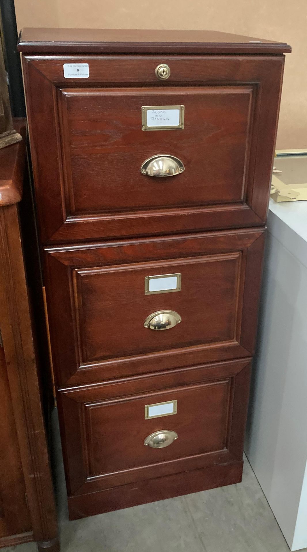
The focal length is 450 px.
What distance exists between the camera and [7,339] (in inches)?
32.6

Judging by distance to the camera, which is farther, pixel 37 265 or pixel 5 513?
pixel 37 265

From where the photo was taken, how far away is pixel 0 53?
0.91 metres

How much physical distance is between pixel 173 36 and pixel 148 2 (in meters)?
0.31

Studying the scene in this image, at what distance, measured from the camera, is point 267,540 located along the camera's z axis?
1.12m

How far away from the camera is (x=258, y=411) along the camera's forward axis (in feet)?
4.05

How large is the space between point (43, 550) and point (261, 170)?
0.99m

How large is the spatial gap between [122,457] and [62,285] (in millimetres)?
507

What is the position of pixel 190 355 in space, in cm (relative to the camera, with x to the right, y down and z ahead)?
(8, 18, 103)

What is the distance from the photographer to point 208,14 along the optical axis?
119 cm

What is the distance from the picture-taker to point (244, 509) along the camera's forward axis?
3.93 ft

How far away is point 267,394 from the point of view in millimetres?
1161

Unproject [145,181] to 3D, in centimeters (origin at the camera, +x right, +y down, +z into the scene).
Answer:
(-2, -17, 83)

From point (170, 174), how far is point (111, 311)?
1.00 feet

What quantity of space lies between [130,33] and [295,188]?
524 mm

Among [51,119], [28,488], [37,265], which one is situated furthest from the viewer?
[37,265]

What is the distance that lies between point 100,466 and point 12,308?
532mm

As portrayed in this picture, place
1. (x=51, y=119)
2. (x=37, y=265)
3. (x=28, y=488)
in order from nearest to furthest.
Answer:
(x=51, y=119) → (x=28, y=488) → (x=37, y=265)

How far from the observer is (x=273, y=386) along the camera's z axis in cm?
113

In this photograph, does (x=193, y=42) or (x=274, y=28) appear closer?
(x=193, y=42)

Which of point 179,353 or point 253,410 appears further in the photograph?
point 253,410

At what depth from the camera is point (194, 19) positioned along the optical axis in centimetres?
118

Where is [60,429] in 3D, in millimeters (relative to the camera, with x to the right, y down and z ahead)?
(-214, 354, 1041)
